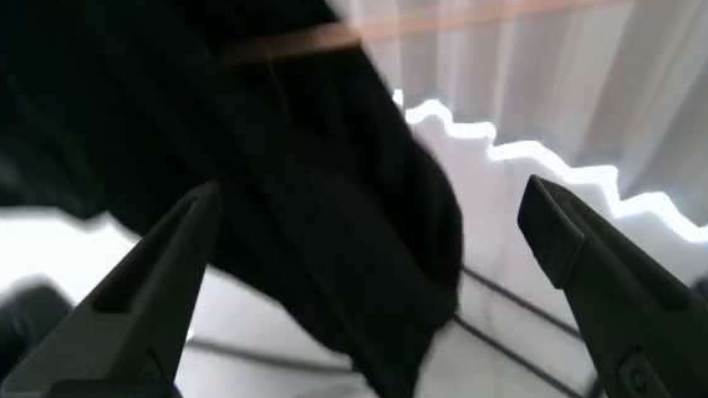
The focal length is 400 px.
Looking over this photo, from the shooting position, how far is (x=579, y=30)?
3.206 feet

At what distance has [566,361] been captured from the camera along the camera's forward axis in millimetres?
988

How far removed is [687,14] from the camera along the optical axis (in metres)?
0.814

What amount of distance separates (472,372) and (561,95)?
2.581 feet

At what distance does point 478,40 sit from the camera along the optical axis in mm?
1180

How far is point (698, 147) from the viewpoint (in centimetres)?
97.4

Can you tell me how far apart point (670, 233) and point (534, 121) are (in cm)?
47.6

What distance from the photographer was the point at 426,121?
1.501m

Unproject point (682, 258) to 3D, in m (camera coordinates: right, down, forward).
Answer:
(0.863, 0.156, 1.074)

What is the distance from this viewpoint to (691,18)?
814mm

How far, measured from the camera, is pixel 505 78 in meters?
1.200

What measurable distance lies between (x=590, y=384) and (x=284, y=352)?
2.455 ft

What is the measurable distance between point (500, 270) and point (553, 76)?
0.555 metres

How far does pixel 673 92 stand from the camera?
0.931m

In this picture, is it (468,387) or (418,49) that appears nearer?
(468,387)

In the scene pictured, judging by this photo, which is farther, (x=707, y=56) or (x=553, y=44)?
(x=553, y=44)

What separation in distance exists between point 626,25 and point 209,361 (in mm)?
1321

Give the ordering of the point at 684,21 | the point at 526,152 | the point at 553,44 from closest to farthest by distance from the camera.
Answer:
the point at 684,21
the point at 553,44
the point at 526,152

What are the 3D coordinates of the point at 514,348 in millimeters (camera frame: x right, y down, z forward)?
(405, 379, 1026)

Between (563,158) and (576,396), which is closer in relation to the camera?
(576,396)

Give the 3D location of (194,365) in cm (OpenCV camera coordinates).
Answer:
(-44.7, 46.6, 111.3)

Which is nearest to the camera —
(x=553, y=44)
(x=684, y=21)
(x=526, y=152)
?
(x=684, y=21)

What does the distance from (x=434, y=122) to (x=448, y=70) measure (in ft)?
0.689
